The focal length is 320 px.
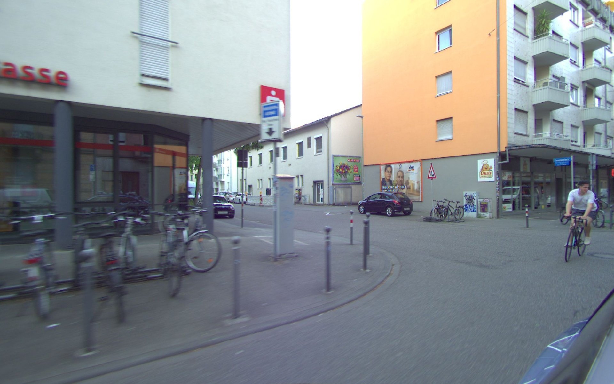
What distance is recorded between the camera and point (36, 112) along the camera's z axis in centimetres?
802

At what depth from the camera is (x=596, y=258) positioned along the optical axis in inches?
265

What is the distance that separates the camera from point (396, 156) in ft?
75.8

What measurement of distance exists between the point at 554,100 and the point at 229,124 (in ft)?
62.3

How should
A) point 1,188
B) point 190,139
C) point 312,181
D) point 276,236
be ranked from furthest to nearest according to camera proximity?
point 312,181, point 190,139, point 1,188, point 276,236

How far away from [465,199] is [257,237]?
47.1ft

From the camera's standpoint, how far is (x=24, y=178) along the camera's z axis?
26.5ft

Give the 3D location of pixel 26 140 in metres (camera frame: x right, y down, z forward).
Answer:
(-6.94, -1.14, 7.97)

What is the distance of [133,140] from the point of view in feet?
31.1

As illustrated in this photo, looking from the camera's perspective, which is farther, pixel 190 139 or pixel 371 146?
pixel 371 146

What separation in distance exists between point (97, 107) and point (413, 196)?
1924 centimetres

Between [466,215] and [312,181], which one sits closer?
[466,215]

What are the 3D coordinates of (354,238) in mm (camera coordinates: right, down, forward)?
(1638, 1543, 10080)

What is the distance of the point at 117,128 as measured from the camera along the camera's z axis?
8980mm

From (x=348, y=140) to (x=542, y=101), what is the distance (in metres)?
16.9

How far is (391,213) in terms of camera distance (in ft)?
62.6

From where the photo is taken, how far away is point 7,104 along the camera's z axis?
7.33 meters

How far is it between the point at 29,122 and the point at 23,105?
30.7 inches

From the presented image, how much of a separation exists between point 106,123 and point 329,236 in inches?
287

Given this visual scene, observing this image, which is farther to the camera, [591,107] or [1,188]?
[591,107]

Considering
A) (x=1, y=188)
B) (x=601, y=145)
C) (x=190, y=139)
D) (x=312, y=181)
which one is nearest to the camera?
(x=1, y=188)

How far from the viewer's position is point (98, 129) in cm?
876

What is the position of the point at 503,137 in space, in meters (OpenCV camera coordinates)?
(10.74, -2.60, 16.95)
